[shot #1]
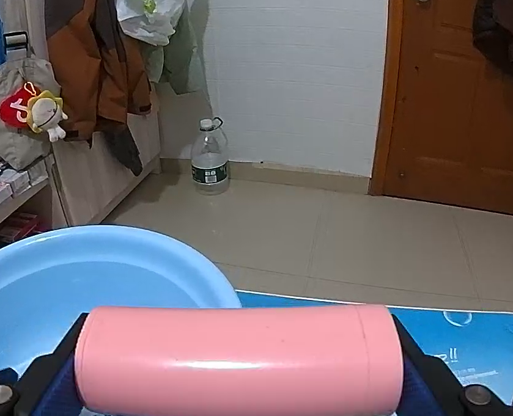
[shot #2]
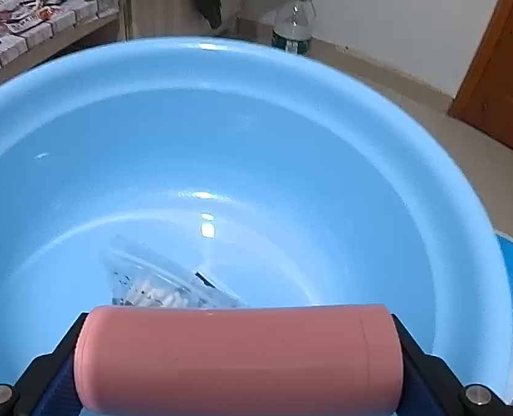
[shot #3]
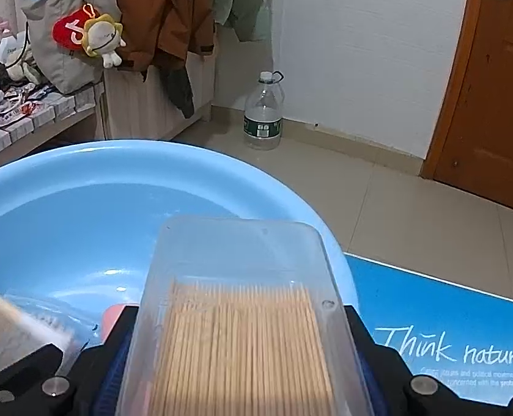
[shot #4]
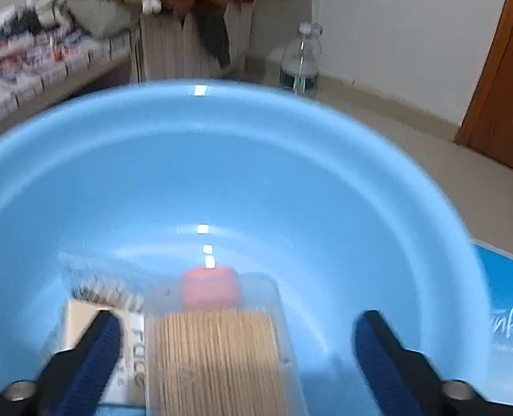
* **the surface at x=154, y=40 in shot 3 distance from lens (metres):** 0.89
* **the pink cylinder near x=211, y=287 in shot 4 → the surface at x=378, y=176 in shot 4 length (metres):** 0.10
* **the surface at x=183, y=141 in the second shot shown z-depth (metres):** 0.21
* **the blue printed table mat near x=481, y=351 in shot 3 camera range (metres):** 0.24
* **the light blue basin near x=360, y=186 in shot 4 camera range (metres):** 0.19
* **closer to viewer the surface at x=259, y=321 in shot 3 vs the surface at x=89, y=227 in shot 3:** surface at x=259, y=321 in shot 3
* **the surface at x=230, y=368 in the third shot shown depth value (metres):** 0.10
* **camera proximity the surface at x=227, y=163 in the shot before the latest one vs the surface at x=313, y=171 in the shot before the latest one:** surface at x=227, y=163 in the shot before the latest one
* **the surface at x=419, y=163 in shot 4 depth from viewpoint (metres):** 1.26
